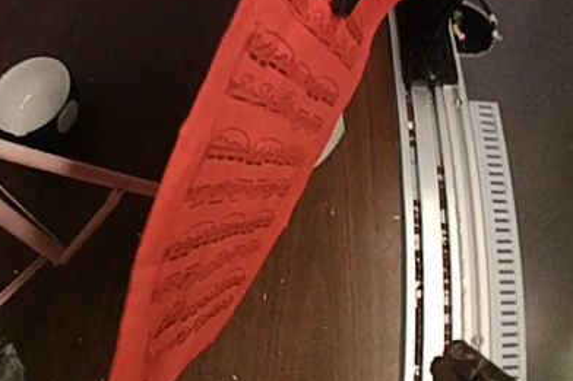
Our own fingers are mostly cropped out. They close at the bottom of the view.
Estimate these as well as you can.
What movement along the gripper's own three axes takes its tips to the red sheet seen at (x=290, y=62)? 3.0 centimetres right; 1.5 centimetres up; 16.6 centimetres forward
